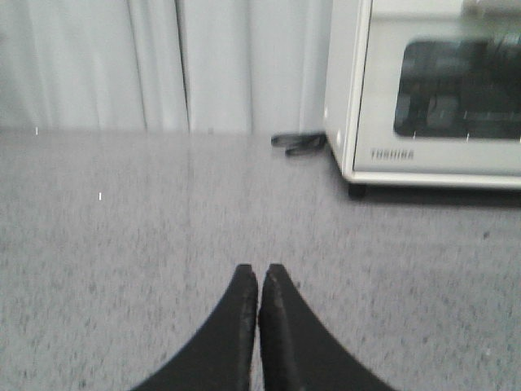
**Question:** how far should the hand go to the side and up or down to be in front of the cream-white oven at (391, 91)
Answer in m.
**Answer:** Right by 0.123 m, then up by 0.018 m

**Question:** In the direction the gripper is pointing, how far off is the cream-white oven at (391, 91)? Answer in m.
**Answer:** 0.273 m

